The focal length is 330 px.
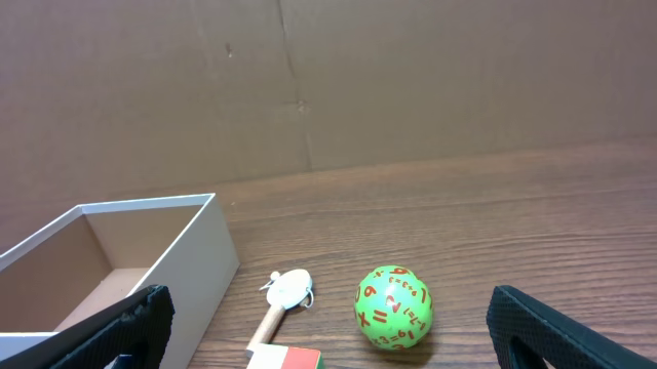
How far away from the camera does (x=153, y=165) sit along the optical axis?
2.199 ft

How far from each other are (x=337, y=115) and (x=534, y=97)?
33.4cm

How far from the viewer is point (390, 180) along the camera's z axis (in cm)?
56.2

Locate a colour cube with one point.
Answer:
(285, 360)

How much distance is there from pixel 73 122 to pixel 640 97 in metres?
1.01

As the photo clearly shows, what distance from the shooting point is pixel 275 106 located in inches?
23.47

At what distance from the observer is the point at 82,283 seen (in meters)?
0.40

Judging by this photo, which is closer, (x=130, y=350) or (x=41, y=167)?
(x=130, y=350)

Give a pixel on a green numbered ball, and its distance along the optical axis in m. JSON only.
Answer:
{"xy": [393, 306], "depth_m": 0.252}

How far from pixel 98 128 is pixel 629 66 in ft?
3.07

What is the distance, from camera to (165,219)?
1.316 ft

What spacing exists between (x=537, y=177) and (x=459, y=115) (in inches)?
6.37

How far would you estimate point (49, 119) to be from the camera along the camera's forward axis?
2.097ft

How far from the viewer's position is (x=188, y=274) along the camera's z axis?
1.012 feet

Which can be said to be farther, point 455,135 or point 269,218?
point 455,135

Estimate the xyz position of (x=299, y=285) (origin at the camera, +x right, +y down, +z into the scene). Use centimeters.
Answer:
(-2.7, 10.6, 34.4)

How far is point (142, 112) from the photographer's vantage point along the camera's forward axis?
0.62 m

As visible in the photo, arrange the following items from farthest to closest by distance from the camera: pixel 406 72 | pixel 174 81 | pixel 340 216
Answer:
1. pixel 174 81
2. pixel 406 72
3. pixel 340 216

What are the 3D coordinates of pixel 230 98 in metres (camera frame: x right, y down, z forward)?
(-0.170, -0.151, 0.596)
